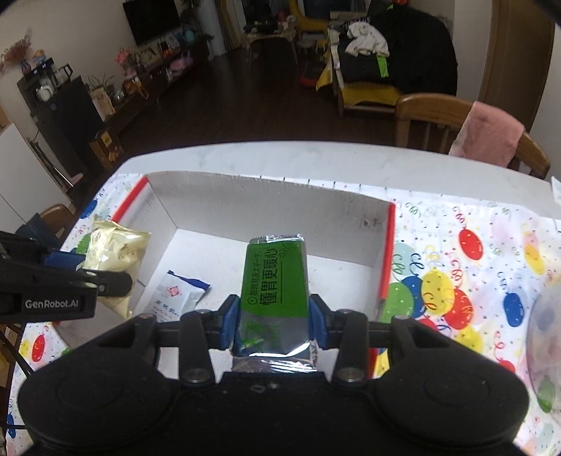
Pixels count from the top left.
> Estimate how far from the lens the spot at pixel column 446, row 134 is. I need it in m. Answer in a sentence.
The spot at pixel column 446, row 134 has a depth from the camera of 0.533 meters.
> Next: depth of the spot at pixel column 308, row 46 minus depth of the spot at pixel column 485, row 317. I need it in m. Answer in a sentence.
The spot at pixel column 308, row 46 is more remote from the camera than the spot at pixel column 485, row 317 by 2.666 meters.
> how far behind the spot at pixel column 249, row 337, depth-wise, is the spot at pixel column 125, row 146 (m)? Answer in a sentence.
The front-to-back separation from the spot at pixel column 249, row 337 back to the spot at pixel column 125, row 146 is 1.965 meters.
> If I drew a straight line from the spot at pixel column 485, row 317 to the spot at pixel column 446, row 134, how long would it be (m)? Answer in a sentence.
In the real scene, the spot at pixel column 485, row 317 and the spot at pixel column 446, row 134 are separated by 0.523 meters, point to point.
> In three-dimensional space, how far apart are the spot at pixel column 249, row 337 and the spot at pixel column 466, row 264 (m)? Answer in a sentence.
The Euclidean distance from the spot at pixel column 249, row 337 to the spot at pixel column 466, row 264 measures 0.287 meters.
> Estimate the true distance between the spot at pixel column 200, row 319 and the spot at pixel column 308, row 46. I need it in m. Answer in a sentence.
The segment joining the spot at pixel column 200, row 319 and the spot at pixel column 308, row 46 has a length of 3.920 meters.
